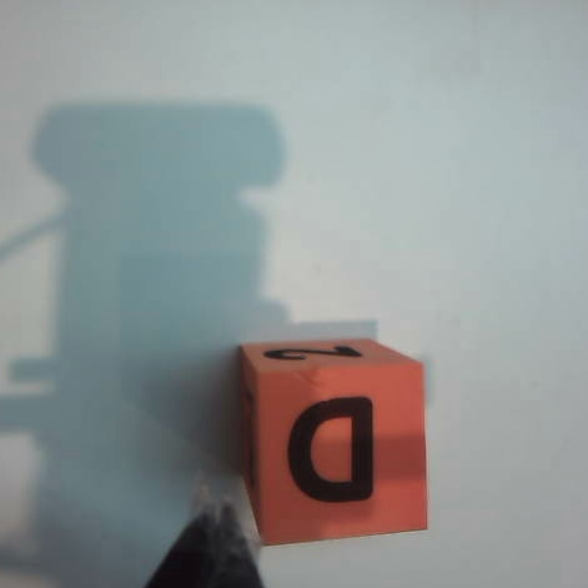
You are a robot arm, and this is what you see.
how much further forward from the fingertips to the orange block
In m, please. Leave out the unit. 0.063
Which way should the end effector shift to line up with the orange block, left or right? right
